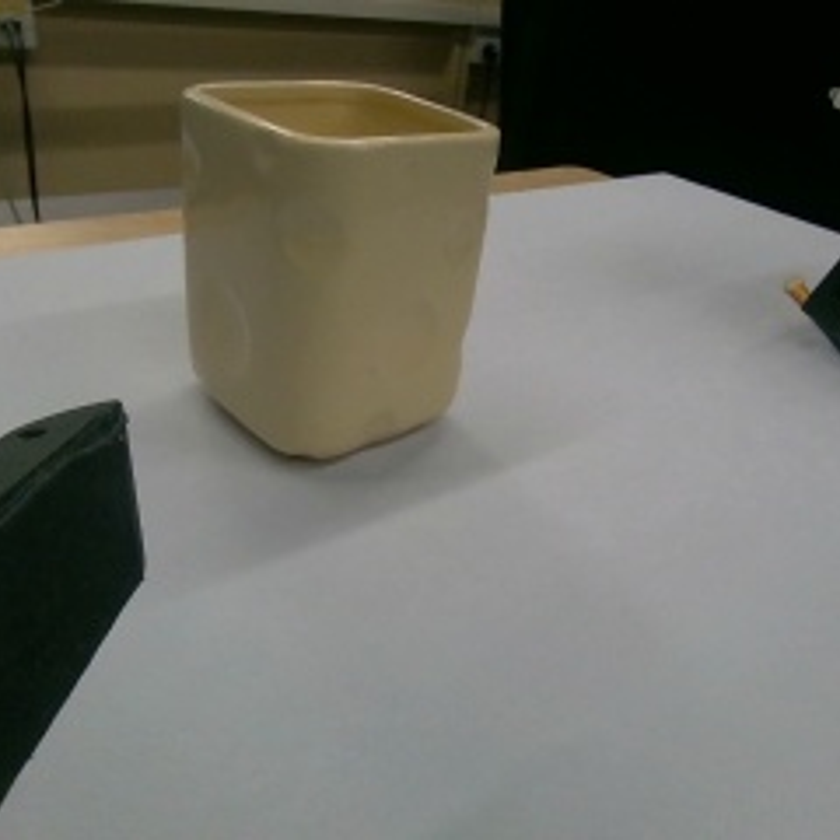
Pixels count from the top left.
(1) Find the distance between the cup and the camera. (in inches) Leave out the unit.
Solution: 8.1
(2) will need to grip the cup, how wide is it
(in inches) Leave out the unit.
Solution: 3.9
